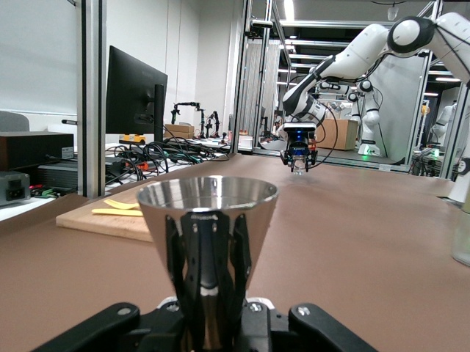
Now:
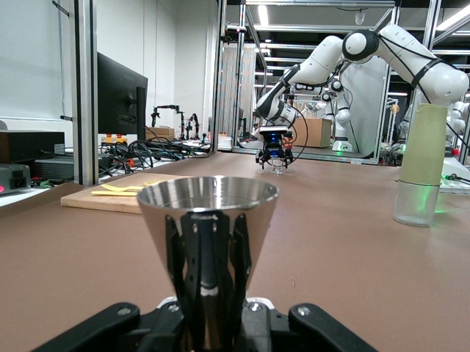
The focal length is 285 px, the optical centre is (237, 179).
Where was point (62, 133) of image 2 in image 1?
[71, 135]
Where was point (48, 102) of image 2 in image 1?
[70, 97]
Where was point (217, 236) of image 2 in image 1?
on the gripper
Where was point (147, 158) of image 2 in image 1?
[163, 162]
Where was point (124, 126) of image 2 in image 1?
[141, 125]
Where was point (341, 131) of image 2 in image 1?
[368, 134]
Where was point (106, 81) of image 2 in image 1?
[122, 78]
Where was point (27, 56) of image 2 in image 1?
[51, 50]
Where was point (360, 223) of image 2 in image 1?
[412, 263]
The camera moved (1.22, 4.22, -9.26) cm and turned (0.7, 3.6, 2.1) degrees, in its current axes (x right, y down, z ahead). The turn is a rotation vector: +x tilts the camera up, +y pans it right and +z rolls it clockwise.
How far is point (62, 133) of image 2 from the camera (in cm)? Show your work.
Match in image 1: (71, 135)
Lens distortion: small
Without the rotation = (71, 135) rotated by (-0.7, -3.6, -2.1) degrees = (45, 144)
Parallax in x = 45 - 62 = -17 px
Pixels from centre = 45 - 237 = -192 px
Depth = (focal length * move right - pixels from centre * move ahead) / parallax = (285 * 1.22 - (-192) * (-9.26)) / (-17) = (347.7 - 1777.92) / (-17) = -1430.22 / (-17) = 84.1 cm
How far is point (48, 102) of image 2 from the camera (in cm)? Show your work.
Match in image 1: (70, 97)
Lens distortion: small
Without the rotation = (70, 97) rotated by (-0.7, -3.6, -2.1) degrees = (43, 104)
Parallax in x = 43 - 48 = -5 px, too small to triangulate
Depth by eye ≈ 279.2 cm
